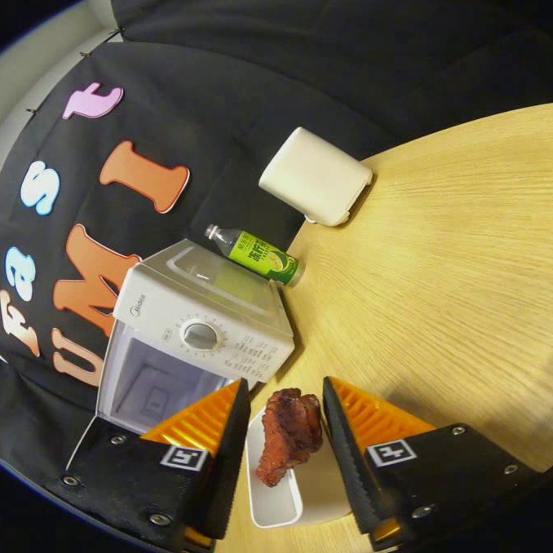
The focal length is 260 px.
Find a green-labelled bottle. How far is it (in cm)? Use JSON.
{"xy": [257, 256], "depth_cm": 47.2}
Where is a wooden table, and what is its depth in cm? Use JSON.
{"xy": [473, 259], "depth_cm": 14.6}
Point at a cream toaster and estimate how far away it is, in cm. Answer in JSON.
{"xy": [316, 176], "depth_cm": 36.6}
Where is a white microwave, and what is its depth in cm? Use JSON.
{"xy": [200, 337], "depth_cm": 29.0}
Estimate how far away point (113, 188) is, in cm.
65.4
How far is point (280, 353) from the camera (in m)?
0.314
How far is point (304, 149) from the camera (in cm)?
35.2
